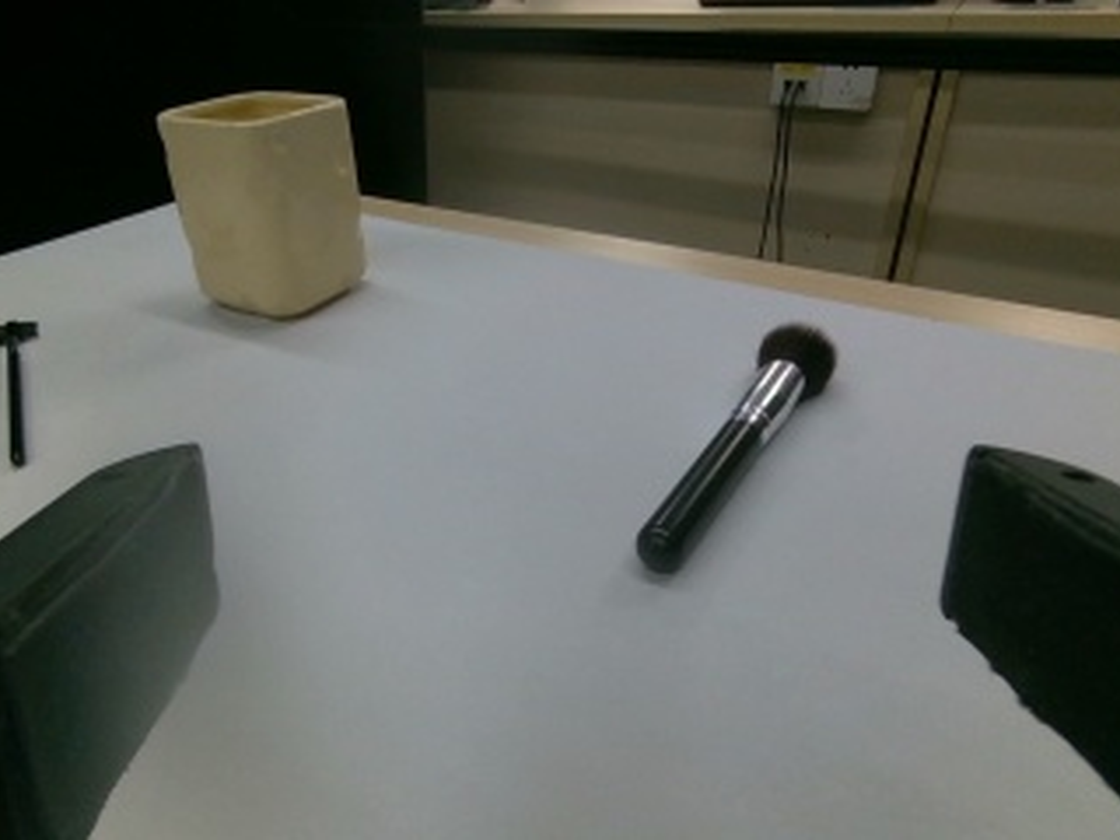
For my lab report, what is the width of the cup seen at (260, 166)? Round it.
A grasp on the cup seen at (260, 166) requires a jaw opening of about 10 centimeters.
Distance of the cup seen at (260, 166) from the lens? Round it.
The cup seen at (260, 166) has a depth from the camera of 38 centimeters.
